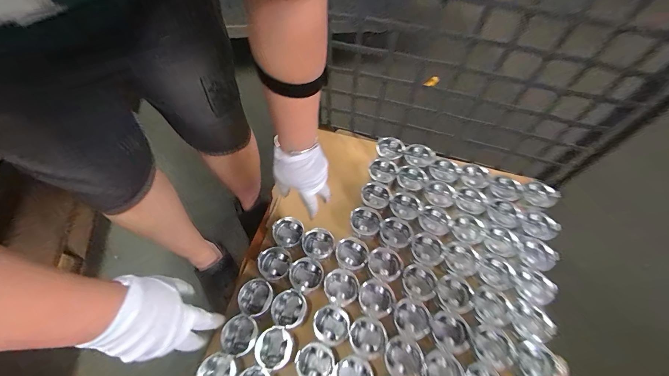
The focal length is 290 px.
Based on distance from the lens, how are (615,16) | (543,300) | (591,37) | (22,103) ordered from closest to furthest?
1. (22,103)
2. (615,16)
3. (591,37)
4. (543,300)

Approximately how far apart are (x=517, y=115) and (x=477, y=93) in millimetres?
95

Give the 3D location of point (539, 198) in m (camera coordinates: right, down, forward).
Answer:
(0.493, 0.025, 0.692)

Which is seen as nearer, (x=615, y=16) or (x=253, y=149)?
(x=615, y=16)

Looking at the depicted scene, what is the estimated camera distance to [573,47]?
514 millimetres

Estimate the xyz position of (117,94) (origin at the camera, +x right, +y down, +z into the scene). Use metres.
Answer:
(-0.353, -0.153, 0.468)

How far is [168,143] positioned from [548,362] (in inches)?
40.55

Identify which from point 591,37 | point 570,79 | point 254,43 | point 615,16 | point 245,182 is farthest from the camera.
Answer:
point 245,182

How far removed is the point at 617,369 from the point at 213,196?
1.310 m

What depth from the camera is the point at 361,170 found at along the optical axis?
0.735 metres

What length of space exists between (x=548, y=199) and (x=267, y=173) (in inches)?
30.74

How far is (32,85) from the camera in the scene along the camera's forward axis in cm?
38.6

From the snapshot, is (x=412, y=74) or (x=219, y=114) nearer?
(x=219, y=114)

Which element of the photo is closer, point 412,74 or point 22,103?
point 22,103

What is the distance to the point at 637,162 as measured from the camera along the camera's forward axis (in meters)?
0.676

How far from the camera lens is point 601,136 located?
2.005 feet

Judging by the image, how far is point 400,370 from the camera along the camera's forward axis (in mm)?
529

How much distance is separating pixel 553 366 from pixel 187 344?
0.640m

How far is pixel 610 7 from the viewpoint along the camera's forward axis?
1.377 ft

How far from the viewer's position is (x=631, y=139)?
0.601 meters

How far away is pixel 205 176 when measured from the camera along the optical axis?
34.84 inches

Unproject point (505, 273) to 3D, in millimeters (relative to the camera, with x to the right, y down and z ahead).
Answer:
(371, 186, 626)

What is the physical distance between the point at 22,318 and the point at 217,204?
68.9cm
